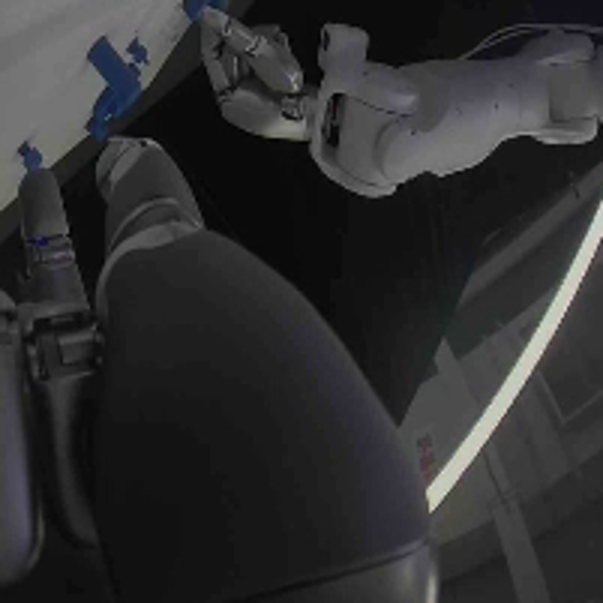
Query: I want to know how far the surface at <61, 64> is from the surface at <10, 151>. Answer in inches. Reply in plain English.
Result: The 3D distance between the surface at <61, 64> and the surface at <10, 151> comes to 2.4 inches.
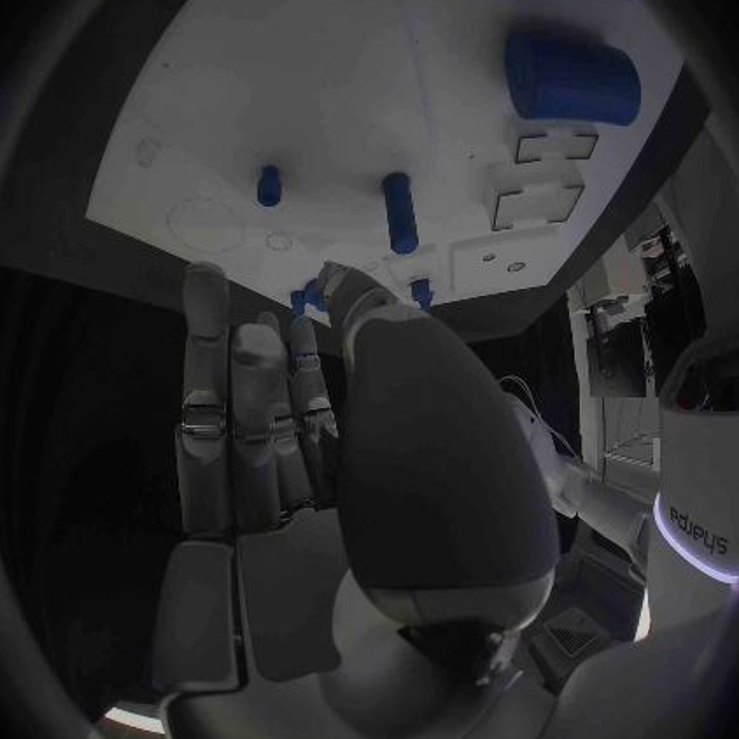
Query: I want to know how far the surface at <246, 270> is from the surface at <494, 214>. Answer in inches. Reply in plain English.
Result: The 3D distance between the surface at <246, 270> and the surface at <494, 214> comes to 8.4 inches.
